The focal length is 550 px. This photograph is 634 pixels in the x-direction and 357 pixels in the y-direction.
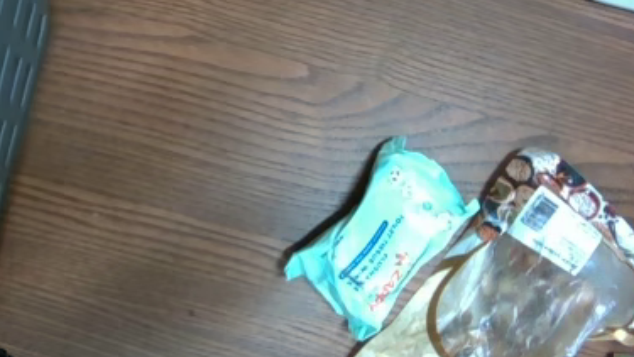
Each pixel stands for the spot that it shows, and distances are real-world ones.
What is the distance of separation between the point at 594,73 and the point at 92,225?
0.38m

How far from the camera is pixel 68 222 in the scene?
36.4 centimetres

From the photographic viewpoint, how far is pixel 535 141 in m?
0.41

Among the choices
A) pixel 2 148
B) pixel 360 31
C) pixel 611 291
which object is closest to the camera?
pixel 2 148

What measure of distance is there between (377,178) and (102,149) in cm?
18.8

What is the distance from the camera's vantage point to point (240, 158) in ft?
1.25

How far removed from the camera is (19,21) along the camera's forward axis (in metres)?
0.30

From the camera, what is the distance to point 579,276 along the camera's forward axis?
1.177 ft

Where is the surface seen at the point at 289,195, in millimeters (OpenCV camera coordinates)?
(-20, 12, 383)

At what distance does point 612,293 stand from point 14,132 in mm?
395

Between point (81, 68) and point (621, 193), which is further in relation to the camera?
point (621, 193)

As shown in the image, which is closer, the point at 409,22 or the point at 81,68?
the point at 81,68

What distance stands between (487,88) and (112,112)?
0.27 metres

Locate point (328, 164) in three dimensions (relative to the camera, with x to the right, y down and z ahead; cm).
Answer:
(0.7, -0.9, 38.8)

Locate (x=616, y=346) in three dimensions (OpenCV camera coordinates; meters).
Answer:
(0.218, 0.122, 0.410)

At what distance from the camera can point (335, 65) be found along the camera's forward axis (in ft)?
1.29

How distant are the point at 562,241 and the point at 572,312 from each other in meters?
0.05

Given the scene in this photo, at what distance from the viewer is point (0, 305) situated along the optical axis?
0.36m

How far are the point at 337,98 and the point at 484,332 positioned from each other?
18.6cm

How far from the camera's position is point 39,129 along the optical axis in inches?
14.33

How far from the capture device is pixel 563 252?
36.0 cm

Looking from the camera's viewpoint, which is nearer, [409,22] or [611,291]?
[611,291]

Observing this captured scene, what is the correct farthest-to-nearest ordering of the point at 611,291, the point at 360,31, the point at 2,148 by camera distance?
the point at 360,31 → the point at 611,291 → the point at 2,148
